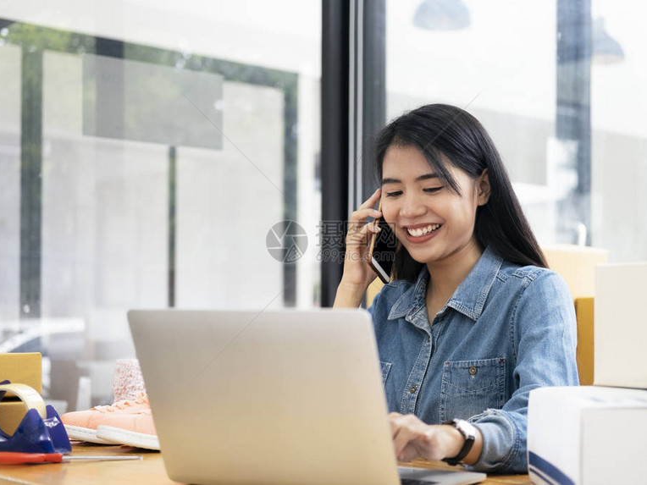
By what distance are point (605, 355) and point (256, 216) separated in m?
1.79

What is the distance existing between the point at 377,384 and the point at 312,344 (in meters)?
0.07

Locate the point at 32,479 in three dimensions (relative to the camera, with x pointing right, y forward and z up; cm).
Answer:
(-32, 83, -26)

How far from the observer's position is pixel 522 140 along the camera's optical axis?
2.15 m

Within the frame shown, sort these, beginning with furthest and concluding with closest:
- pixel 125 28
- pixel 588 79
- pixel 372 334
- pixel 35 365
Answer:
pixel 125 28, pixel 588 79, pixel 35 365, pixel 372 334

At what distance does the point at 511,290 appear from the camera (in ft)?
4.07

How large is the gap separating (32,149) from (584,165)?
1540 millimetres

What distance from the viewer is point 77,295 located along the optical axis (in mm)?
2265

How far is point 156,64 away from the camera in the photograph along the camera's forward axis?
95.5 inches

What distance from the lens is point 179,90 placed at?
247 centimetres

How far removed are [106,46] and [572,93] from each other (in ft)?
4.52

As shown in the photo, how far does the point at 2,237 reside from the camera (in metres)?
2.17

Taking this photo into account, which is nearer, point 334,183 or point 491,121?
point 491,121

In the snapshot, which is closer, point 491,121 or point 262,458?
point 262,458

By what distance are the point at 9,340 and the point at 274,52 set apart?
1.28 meters

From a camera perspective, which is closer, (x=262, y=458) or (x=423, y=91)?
(x=262, y=458)

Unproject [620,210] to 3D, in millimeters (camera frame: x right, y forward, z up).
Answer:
(746, 1910, 81)

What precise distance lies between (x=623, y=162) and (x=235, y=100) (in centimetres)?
127

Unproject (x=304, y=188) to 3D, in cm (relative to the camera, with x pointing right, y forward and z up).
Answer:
(-7, 265, 19)

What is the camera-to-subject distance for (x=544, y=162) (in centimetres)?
208

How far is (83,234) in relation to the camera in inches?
89.6

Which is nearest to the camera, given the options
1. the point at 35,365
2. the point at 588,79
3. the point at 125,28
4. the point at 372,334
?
the point at 372,334

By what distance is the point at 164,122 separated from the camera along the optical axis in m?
2.43
